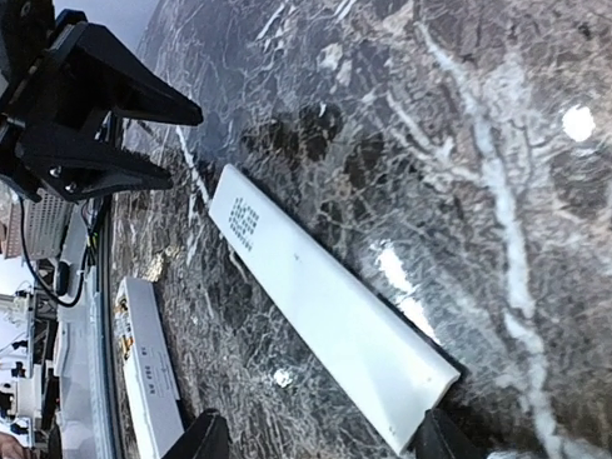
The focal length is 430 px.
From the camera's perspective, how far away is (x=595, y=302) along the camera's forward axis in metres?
0.071

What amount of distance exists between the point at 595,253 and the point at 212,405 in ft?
0.581

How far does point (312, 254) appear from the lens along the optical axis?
0.142 m

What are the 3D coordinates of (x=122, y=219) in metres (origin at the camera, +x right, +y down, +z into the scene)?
(-0.188, -0.009, 0.413)

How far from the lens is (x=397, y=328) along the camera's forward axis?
0.359 feet

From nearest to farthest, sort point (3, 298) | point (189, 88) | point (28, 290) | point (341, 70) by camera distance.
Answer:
point (341, 70) < point (189, 88) < point (3, 298) < point (28, 290)

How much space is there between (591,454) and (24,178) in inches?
10.60

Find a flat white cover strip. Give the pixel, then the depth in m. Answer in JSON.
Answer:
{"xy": [324, 299], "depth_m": 0.133}

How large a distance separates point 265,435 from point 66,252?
862 millimetres

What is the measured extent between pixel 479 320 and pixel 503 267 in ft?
0.045

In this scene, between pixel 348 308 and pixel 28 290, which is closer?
pixel 348 308

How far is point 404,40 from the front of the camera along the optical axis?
0.418 feet

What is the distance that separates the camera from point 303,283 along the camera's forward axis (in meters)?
0.143

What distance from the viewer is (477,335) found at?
93 millimetres

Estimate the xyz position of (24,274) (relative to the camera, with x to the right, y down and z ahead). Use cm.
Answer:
(-244.3, 40.8, 316.9)

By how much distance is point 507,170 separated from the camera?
3.66 inches

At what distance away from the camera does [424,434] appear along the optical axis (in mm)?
93

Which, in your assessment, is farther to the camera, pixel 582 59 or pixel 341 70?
pixel 341 70
